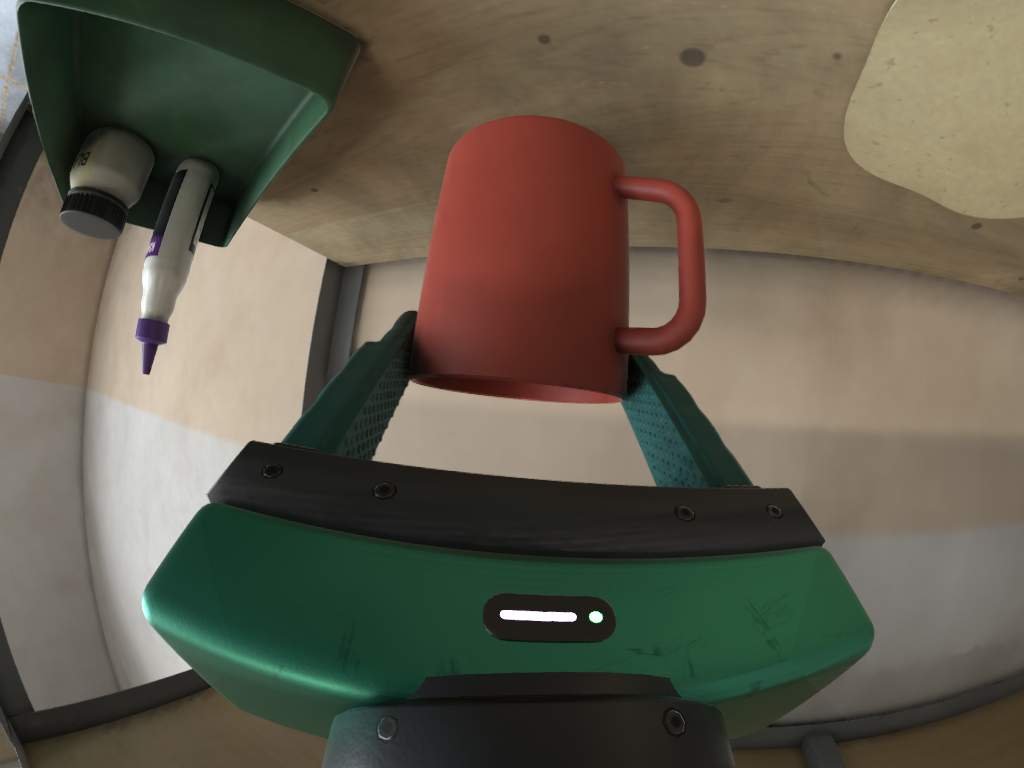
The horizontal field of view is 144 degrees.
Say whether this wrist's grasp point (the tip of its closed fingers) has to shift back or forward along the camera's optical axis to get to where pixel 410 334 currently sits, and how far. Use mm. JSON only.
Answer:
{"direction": "back", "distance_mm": 34}

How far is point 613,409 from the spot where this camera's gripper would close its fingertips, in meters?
0.20

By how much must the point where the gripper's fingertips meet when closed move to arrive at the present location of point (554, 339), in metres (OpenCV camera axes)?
(0.011, 0.005, -0.066)

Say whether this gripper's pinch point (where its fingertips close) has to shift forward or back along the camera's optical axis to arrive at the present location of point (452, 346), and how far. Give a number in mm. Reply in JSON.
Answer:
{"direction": "back", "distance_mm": 60}

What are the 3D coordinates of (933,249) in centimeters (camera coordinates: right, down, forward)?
(39.0, -12.4, 21.8)

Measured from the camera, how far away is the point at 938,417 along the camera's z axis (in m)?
0.25

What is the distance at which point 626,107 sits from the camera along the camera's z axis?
19.0cm

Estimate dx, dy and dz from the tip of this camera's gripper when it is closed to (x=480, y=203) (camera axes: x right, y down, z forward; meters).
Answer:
(-0.016, -0.051, -0.055)

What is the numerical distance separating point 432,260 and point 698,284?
108 mm

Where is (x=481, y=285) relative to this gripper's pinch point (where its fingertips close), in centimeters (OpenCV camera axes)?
(-1.5, -1.5, -6.2)

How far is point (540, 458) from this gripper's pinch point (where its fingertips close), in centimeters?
20.9

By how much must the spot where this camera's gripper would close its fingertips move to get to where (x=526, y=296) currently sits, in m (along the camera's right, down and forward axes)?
(0.001, -0.010, -0.065)

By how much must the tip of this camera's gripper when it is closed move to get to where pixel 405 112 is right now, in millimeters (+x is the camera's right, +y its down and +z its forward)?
(-70, -148, 2)

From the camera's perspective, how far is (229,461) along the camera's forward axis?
566mm

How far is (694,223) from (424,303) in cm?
11.4

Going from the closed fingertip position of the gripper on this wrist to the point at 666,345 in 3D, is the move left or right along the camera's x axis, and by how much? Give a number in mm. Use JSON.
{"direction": "right", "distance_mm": 53}

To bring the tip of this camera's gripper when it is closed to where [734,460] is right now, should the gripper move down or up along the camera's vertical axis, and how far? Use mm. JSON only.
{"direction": "down", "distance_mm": 44}

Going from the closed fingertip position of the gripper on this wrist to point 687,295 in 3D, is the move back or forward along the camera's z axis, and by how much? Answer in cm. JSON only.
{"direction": "back", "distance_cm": 6.9}

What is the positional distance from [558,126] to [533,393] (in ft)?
0.47

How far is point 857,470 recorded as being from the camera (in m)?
0.28
